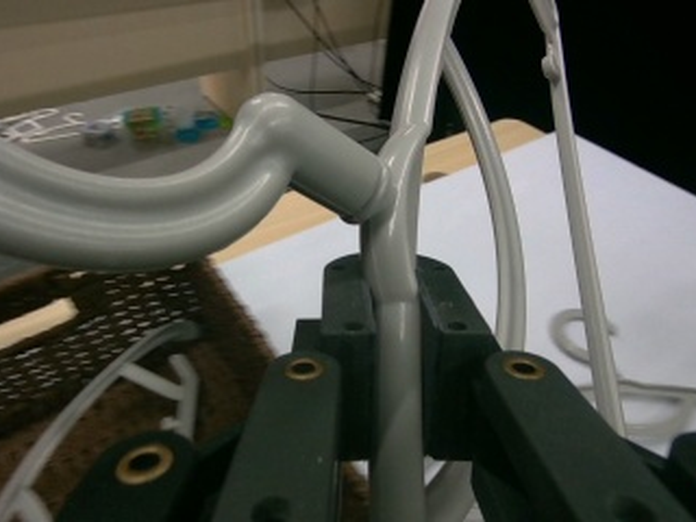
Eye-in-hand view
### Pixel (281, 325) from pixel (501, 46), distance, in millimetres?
1253 millimetres

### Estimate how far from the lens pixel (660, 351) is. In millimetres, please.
439 millimetres

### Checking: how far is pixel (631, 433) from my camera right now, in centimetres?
37.5 centimetres

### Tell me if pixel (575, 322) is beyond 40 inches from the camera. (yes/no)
no

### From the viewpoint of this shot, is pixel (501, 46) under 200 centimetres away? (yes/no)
yes

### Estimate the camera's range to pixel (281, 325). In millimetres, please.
441 millimetres

